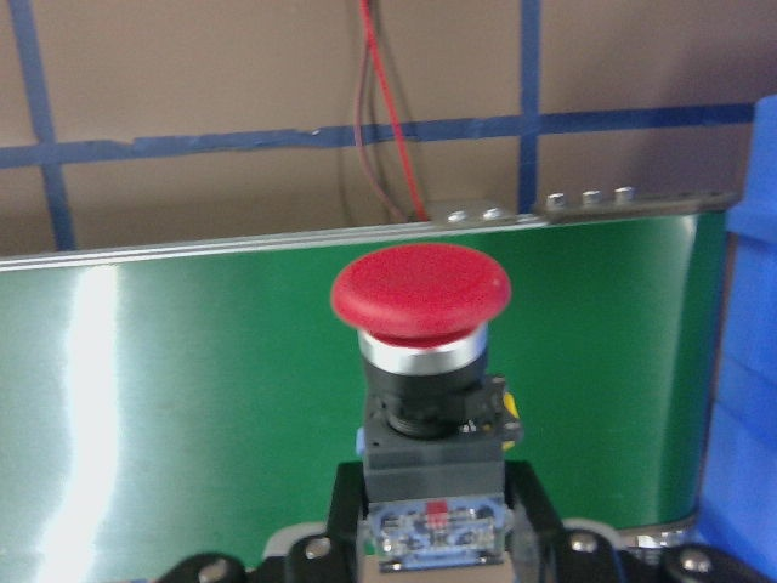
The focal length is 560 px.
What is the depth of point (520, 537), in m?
0.14
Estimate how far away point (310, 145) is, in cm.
28.1
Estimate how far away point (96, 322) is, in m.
0.23
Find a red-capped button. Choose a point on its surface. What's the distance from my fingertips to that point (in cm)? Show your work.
Where the fingertips would meet: pixel (432, 494), depth: about 16.0 cm
Red-capped button: pixel (421, 294), depth: about 13.2 cm
Ahead = object depth - fingertip depth = 13.2 - 16.0 = -2.8 cm
Right of the fingertips: about -0.5 cm
Down from the fingertips: about -5.7 cm
Total distance = sqrt(ahead^2 + right^2 + down^2) = sqrt((-2.8)^2 + (-0.5)^2 + (-5.7)^2) = 6.4 cm
